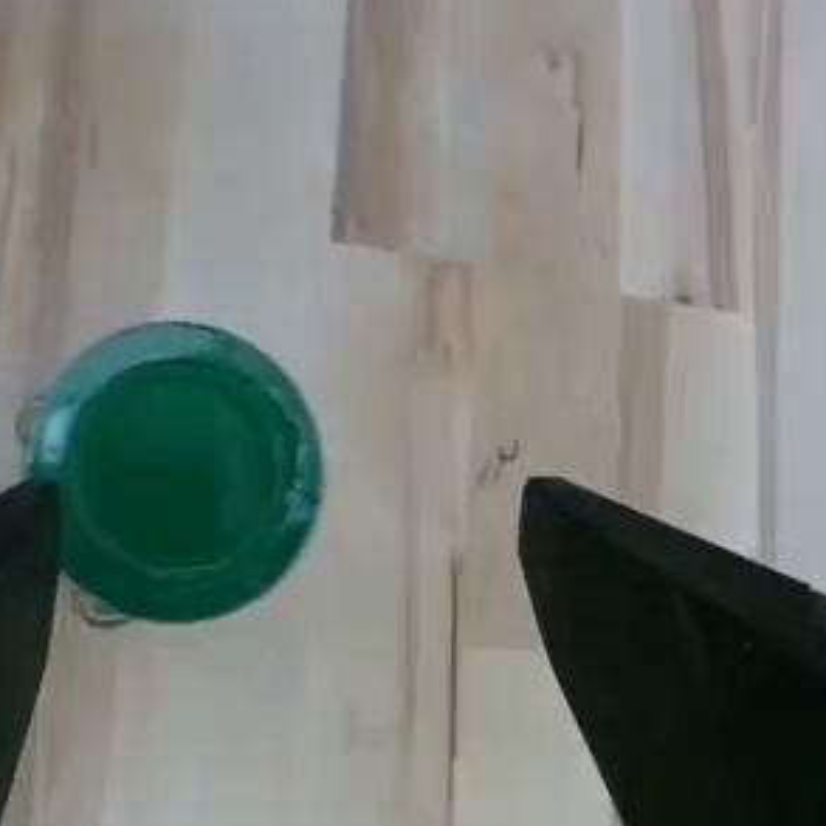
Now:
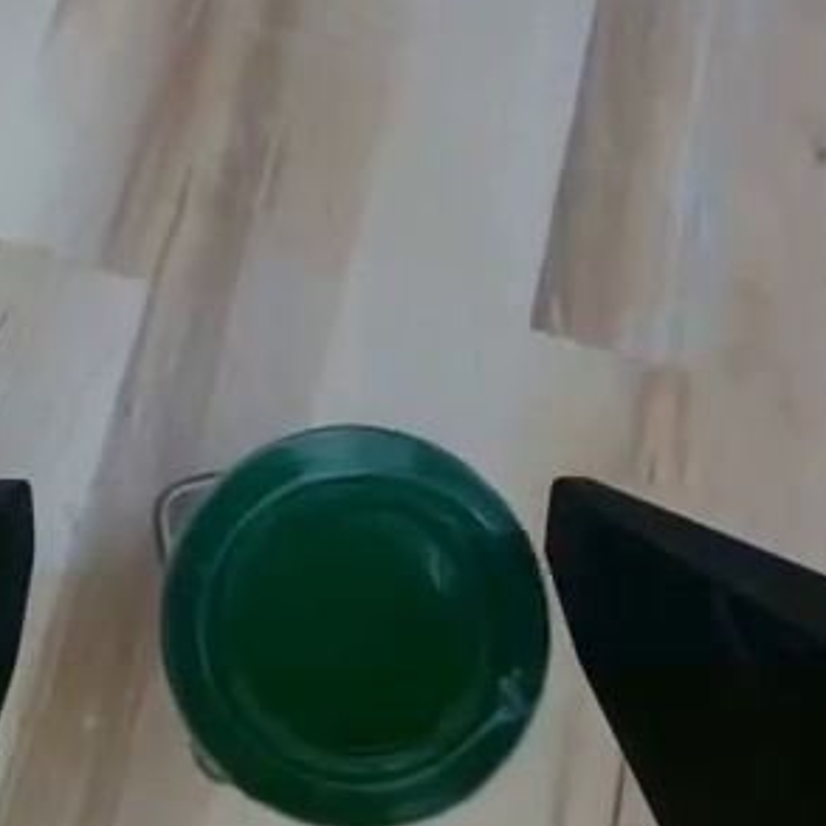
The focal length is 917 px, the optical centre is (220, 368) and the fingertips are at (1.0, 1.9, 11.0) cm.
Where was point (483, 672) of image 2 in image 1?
[277, 491]
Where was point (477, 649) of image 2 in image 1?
[272, 478]
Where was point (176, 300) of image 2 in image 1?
[20, 260]
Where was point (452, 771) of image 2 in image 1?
[267, 558]
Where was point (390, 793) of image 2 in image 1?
[227, 583]
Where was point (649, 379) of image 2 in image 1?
[436, 271]
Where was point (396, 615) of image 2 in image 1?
[208, 463]
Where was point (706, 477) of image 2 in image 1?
[492, 347]
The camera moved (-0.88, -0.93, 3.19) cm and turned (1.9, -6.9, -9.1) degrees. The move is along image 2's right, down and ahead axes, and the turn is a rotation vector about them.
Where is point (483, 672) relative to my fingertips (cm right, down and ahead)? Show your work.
In image 1: (277, 491)
Lens distortion: small
Without the rotation = (277, 491) rotated by (-1.9, 6.9, 9.1) degrees = (366, 540)
Disparity in y = 540 − 672 = -132 px
Pixels from centre = 540 − 368 = 172 px
Depth = (focal length × move down − pixels from centre × move ahead) ÷ disparity = (917 × (-0.93) − 172 × 3.19) ÷ (-132) = (-852.81 − 548.68) ÷ (-132) = -1401.49 ÷ (-132) = 10.6 cm
Right of the camera = (x − centre x) × depth ÷ focal length = (483 − 220) × 10.6 ÷ 917 = 3.0 cm
Down from the camera = (y − centre y) × depth ÷ focal length = (672 − 368) × 10.6 ÷ 917 = 3.5 cm
Offset = (right, down, depth) − fingertips = (3.0, 3.5, 10.6) − (1.0, 1.9, 11.0) = (2.0, 1.6, -0.4) cm
Between the fingers? maybe
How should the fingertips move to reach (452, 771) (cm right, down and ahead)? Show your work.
In image 1: (267, 558)
Lens distortion: small
Without the rotation = (267, 558) rotated by (-1.9, 6.9, 9.1) degrees = (345, 606)
Disparity in y = 606 − 771 = -165 px
Pixels from centre = 606 − 368 = 238 px
Depth = (focal length × move down − pixels from centre × move ahead) ÷ disparity = (917 × (-0.93) − 238 × 3.19) ÷ (-165) = (-852.81 − 759.22) ÷ (-165) = -1612.03 ÷ (-165) = 9.8 cm
Right of the camera = (x − centre x) × depth ÷ focal length = (452 − 220) × 9.8 ÷ 917 = 2.5 cm
Down from the camera = (y − centre y) × depth ÷ focal length = (771 − 368) × 9.8 ÷ 917 = 4.3 cm
Offset = (right, down, depth) − fingertips = (2.5, 4.3, 9.8) − (1.0, 1.9, 11.0) = (1.5, 2.4, -1.2) cm
Between the fingers? no
